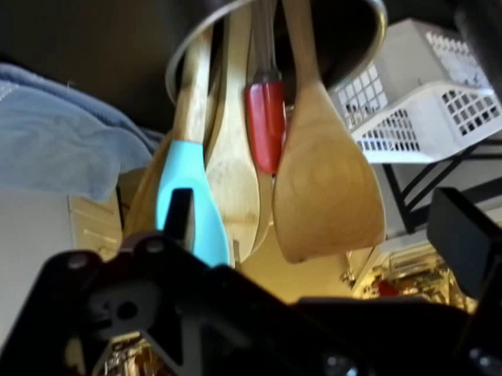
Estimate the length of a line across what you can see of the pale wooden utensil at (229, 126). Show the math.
Real size ≈ 17.2 cm
Opposite edges: (225, 27), (236, 259)
Size in pixels = √((236 - 225)² + (259 - 27)²) = 232 px
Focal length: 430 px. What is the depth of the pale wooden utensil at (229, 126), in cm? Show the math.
Depth = focal length × real size / size in pixels = 430 × 17.2 / 232 = 31.9 cm
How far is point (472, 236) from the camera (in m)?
0.132
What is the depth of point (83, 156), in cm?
64.3
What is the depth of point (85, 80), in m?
0.513
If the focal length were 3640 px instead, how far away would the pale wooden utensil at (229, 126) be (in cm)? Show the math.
Depth = focal length × real size / size in pixels = 3640 × 17.2 / 232 = 269.9 cm
